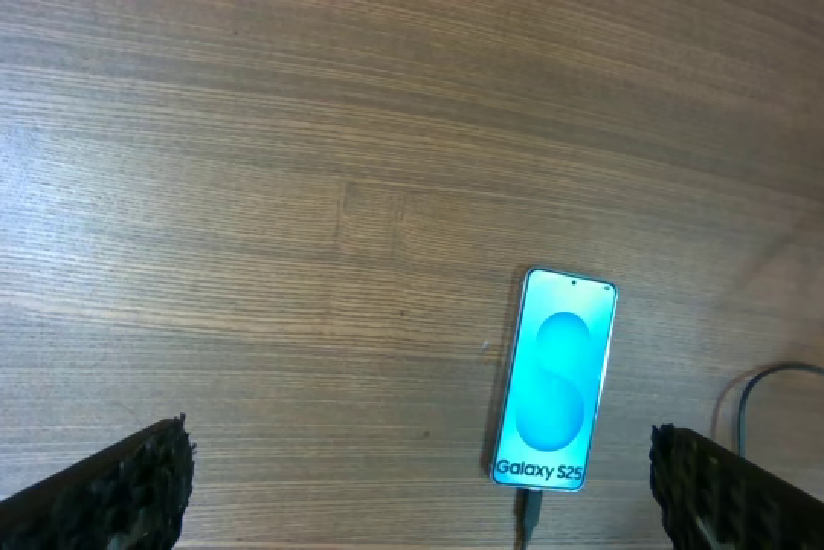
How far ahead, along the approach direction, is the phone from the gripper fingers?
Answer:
20.9cm
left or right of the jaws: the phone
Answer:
right
